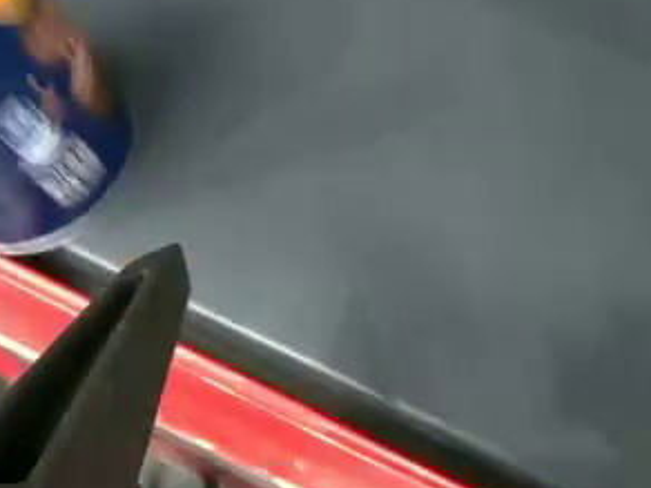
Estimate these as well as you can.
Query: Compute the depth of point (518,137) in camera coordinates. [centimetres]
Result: 22.0 centimetres.
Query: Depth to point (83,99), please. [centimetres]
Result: 20.0 centimetres.
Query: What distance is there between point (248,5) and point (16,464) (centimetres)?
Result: 19.3 centimetres.
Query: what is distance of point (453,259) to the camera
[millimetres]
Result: 205 millimetres.
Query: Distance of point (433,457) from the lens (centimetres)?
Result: 18.5 centimetres.
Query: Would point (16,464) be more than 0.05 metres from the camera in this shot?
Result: Yes.
